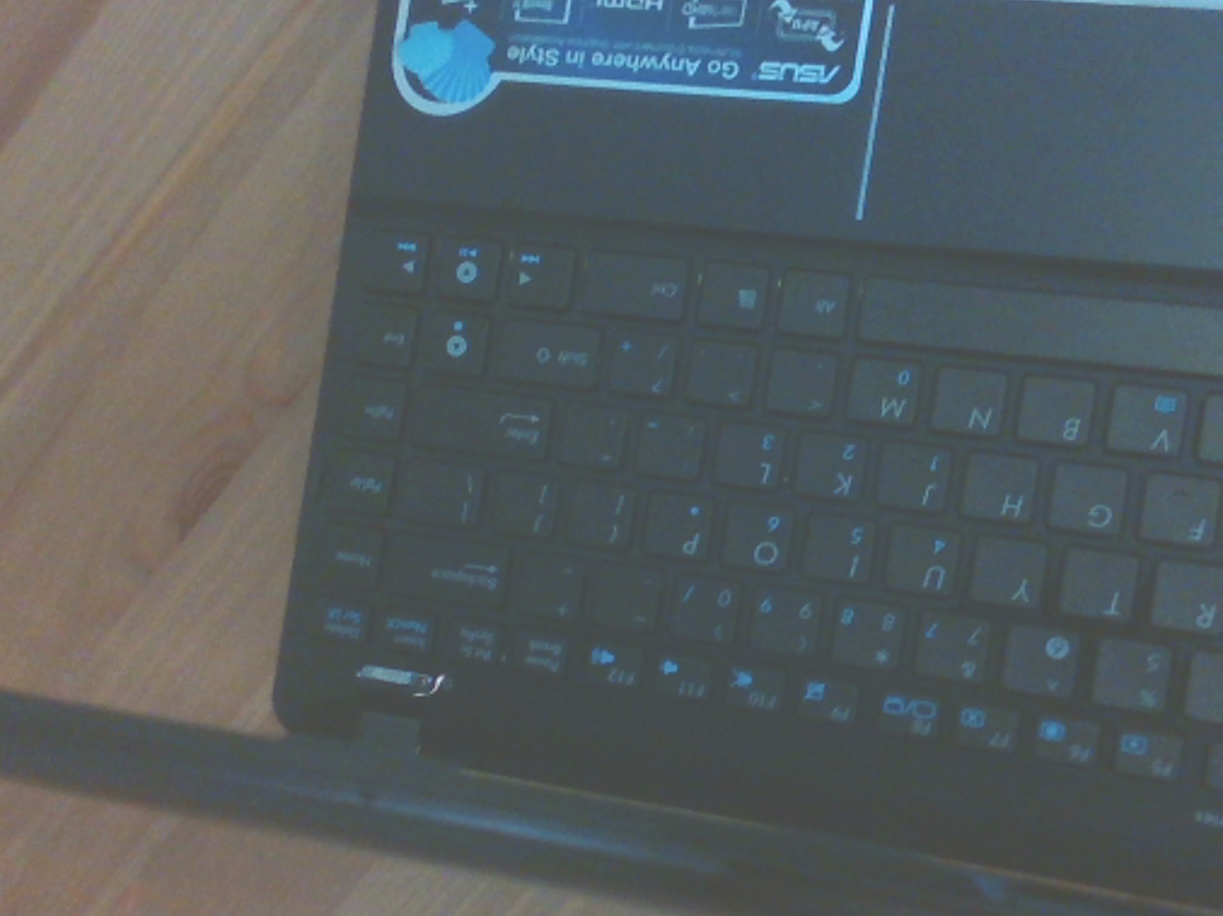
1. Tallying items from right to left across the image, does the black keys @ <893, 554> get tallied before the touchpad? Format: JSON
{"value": "no"}
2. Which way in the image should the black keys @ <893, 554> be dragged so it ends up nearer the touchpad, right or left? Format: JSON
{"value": "right"}
